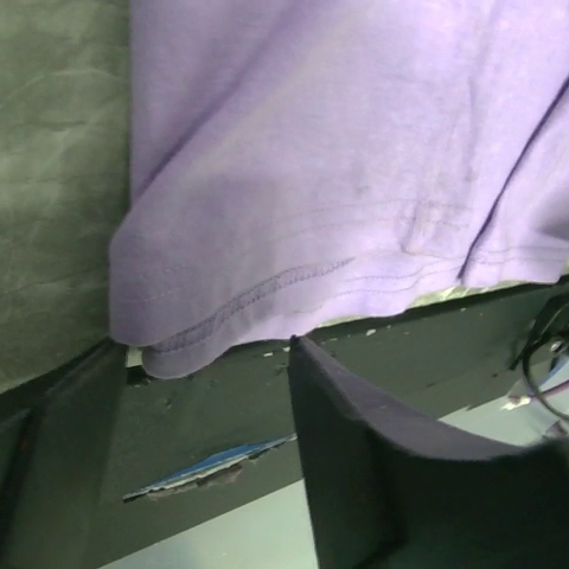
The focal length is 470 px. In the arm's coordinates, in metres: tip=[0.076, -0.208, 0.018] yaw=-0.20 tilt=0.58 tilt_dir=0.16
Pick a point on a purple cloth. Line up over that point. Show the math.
Purple cloth: at (344, 159)
Spot straight below the gripper: (203, 342)
Offset right in the picture ≈ 0.058 m
Offset up in the picture ≈ 0.045 m
Picture right, in the arm's axes = (cos(yaw), sin(yaw)) = (cos(-0.20), sin(-0.20)) = (0.980, -0.199)
Picture up, in the arm's axes = (-sin(yaw), cos(yaw)) = (0.199, 0.980)
Move = offset right × picture right + offset up × picture up = 0.058 × (0.980, -0.199) + 0.045 × (0.199, 0.980) = (0.066, 0.033) m
Target = tip + move = (0.076, -0.208) + (0.066, 0.033) = (0.142, -0.175) m
Distance to move = √(0.066² + 0.033²) = 0.074 m
Lined up already (within 0.02 m)? 0.074 ≥ 0.02, so no
